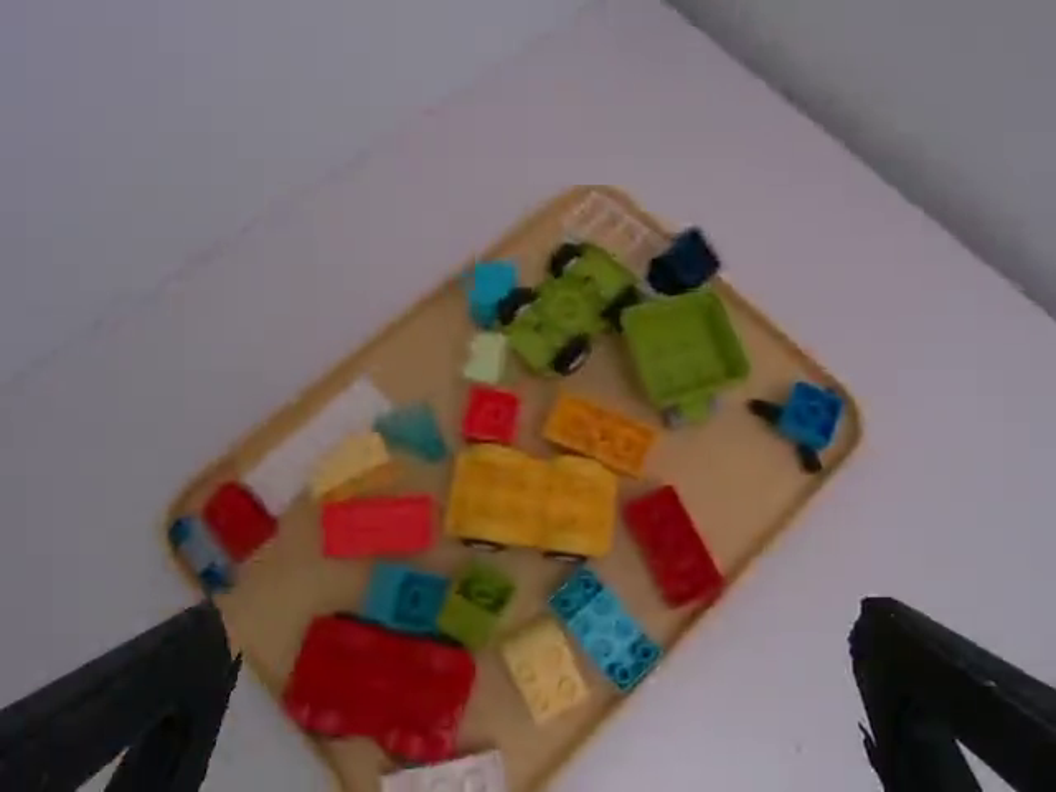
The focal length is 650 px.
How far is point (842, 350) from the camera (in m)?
0.443
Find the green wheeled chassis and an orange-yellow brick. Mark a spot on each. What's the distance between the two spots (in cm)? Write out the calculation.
Green wheeled chassis: at (570, 312), depth: about 41.7 cm
Orange-yellow brick: at (603, 433), depth: about 39.4 cm
Difference in the image plane: about 7.9 cm
Depth difference = 41.7 - 39.4 = 2.3 cm
Straight-line distance = sqrt(difference in the image plane^2 + depth difference^2) = sqrt(7.9^2 + 2.3^2) = 8.2 cm
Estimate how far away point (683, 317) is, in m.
0.399
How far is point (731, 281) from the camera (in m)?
0.458
